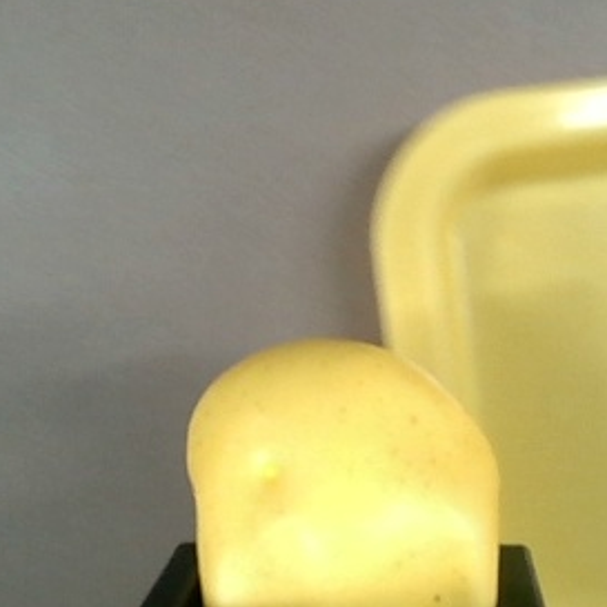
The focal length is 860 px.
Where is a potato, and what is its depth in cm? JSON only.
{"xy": [343, 474], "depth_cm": 12.6}
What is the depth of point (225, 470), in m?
0.129
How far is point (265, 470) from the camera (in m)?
0.127
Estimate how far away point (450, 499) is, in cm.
13.0
